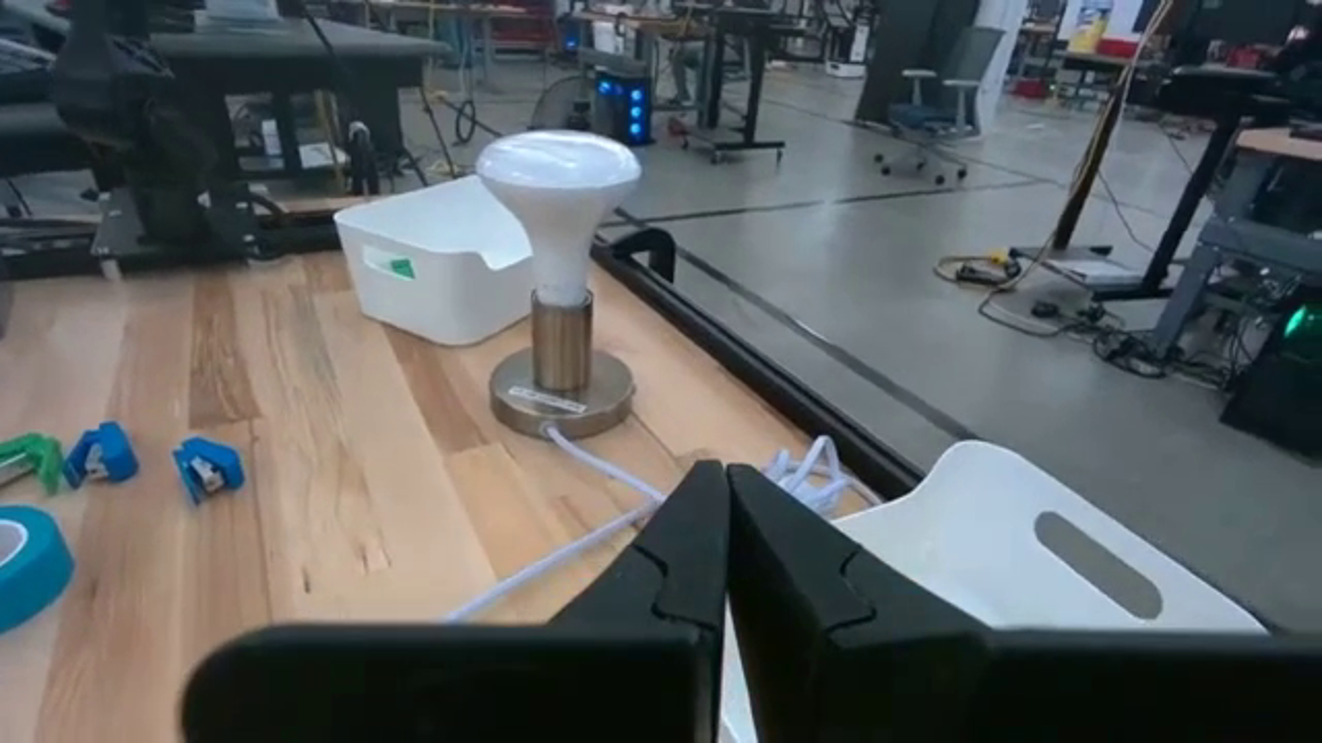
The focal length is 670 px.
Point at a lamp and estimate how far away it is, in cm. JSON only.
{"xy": [558, 174], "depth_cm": 36.2}
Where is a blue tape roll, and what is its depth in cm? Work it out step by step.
Position in the image: (34, 550)
Edge pixels: (37, 508), (37, 614)
Apparent size = 614 - 508 = 106 px
True size: about 4.9 cm
Distance from the camera = focal length * true size / apparent size = 670 * 4.9 / 106 = 31.0 cm
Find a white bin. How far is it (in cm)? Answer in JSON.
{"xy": [438, 254], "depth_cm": 47.6}
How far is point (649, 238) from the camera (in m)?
0.685
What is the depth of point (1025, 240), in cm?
372.5
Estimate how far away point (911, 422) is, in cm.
209.5
